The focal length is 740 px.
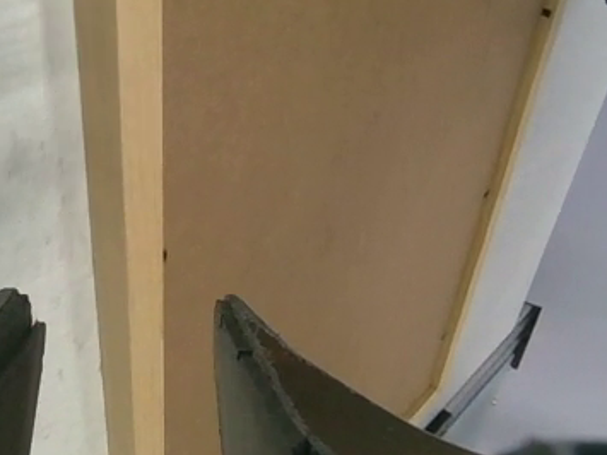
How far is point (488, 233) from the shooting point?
1.799 ft

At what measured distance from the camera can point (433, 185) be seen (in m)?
0.435

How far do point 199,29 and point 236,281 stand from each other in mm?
113

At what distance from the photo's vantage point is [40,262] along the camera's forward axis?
0.657ft

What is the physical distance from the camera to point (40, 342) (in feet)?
0.480

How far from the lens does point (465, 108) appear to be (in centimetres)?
41.9

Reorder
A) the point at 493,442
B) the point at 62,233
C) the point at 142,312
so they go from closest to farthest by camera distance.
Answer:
the point at 62,233 → the point at 142,312 → the point at 493,442

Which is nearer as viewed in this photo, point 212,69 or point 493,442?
point 212,69

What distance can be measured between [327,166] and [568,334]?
0.660 m

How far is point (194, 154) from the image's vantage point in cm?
23.1

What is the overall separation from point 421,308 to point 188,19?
360 mm

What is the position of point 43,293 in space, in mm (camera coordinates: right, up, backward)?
(-76, -19, -208)

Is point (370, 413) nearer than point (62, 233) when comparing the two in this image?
Yes

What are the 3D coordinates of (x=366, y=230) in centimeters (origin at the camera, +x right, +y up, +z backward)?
(2.9, -0.1, -38.0)

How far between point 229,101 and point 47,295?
0.273ft

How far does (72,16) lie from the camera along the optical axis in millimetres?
174

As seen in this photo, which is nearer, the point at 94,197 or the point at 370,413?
the point at 370,413

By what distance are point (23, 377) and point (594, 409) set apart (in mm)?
891

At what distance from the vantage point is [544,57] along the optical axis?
472 millimetres

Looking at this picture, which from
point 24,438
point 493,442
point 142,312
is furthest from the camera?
point 493,442

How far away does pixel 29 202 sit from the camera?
0.187 metres

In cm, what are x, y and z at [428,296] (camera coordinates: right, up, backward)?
(8.1, -4.7, -52.6)

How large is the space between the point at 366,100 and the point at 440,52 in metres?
0.063
